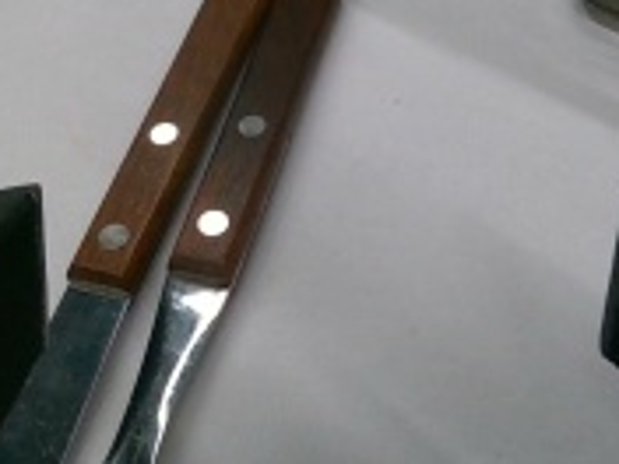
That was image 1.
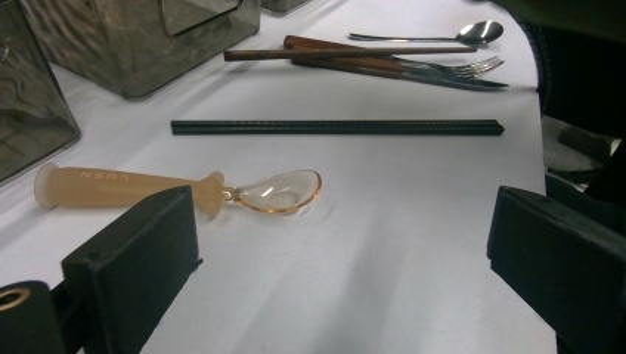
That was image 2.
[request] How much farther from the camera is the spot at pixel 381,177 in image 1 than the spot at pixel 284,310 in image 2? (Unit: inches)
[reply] 1.4 in.
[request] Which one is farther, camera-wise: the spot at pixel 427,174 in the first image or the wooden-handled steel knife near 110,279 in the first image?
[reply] The spot at pixel 427,174 in the first image.
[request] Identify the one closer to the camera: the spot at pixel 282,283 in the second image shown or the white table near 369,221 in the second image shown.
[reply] The spot at pixel 282,283 in the second image shown.
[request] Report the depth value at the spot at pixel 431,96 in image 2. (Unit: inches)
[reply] Approx. 10.4 in.
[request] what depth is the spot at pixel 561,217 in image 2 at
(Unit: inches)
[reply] Approx. 2.8 in.
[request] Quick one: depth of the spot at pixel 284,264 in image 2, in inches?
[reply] Approx. 5.7 in.
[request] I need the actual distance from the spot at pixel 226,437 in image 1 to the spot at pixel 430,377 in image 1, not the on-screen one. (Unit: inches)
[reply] Approx. 1.5 in.
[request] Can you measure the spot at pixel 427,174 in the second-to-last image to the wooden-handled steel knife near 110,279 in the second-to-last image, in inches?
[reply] Approx. 2.8 in.
